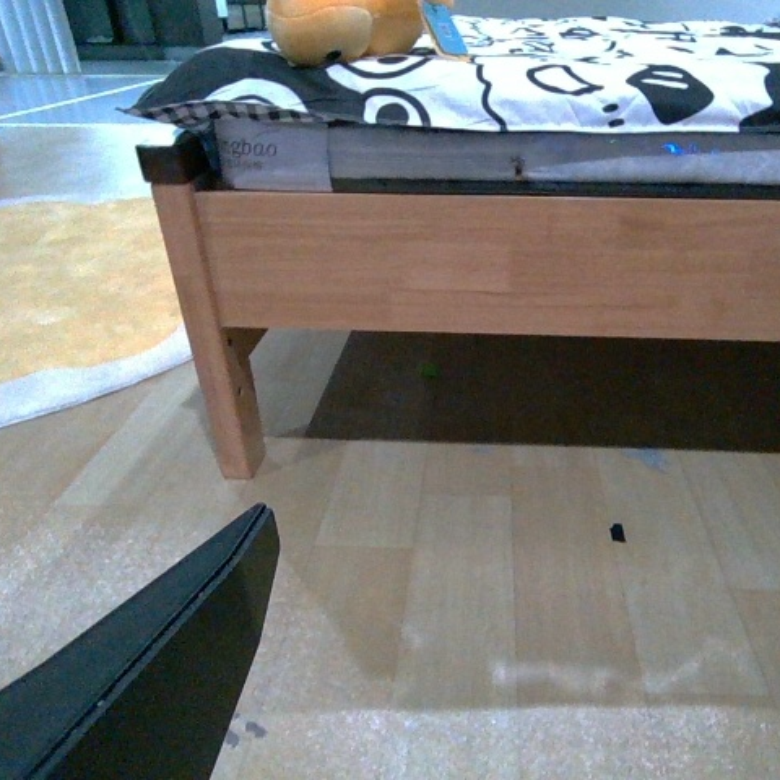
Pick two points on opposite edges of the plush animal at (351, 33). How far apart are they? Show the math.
True size ≈ 16.6 cm
Endpoints: (272, 33), (420, 33)
Size in pixels = 420 − 272 = 148 px
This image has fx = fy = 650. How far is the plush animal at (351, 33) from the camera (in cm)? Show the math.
Distance = focal length × true size / size in pixels = 650 × 16.6 / 148 = 72.9 cm
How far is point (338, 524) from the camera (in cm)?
82.1
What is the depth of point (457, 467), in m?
0.931
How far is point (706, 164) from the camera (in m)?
0.672
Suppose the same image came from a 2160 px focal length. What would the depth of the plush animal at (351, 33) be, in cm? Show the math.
Distance = focal length × true size / size in pixels = 2160 × 16.6 / 148 = 242.3 cm
